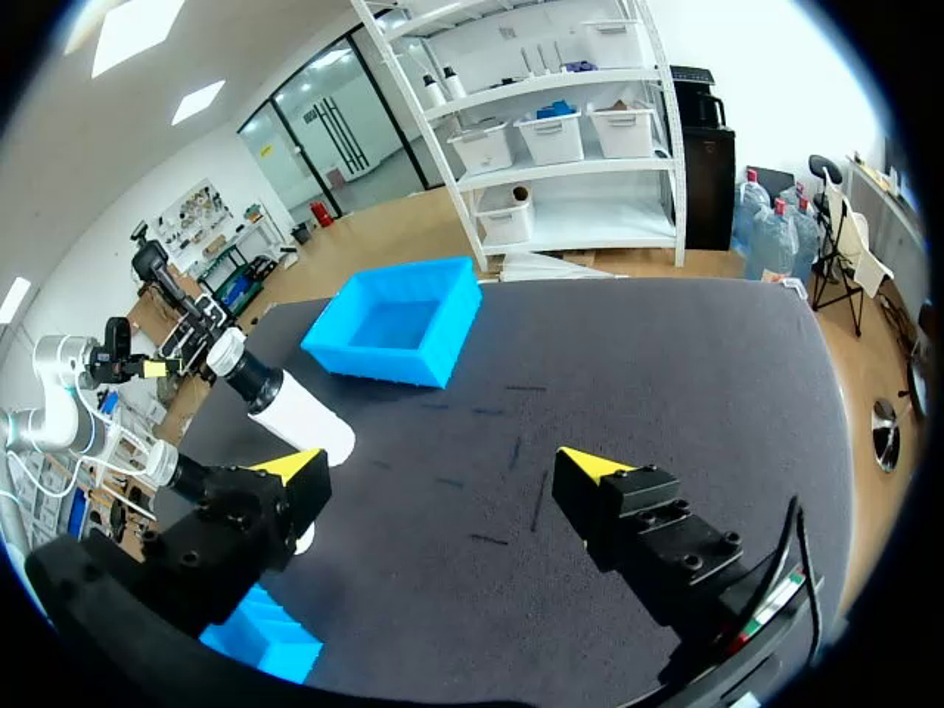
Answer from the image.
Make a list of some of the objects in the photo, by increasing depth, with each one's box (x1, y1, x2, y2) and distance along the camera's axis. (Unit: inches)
1. white bottle: [206, 327, 355, 466]; 10.5 in
2. blue plastic bin: [301, 258, 482, 388]; 18.8 in
3. white storage bin: [587, 106, 655, 158]; 36.1 in
4. white storage bin: [513, 111, 584, 165]; 41.5 in
5. white bottle: [444, 66, 466, 100]; 42.9 in
6. white metal shelf: [457, 143, 674, 192]; 48.3 in
7. white storage bin: [447, 121, 513, 174]; 49.1 in
8. white storage bin: [476, 186, 534, 245]; 58.8 in
9. white metal shelf: [482, 199, 676, 255]; 61.6 in

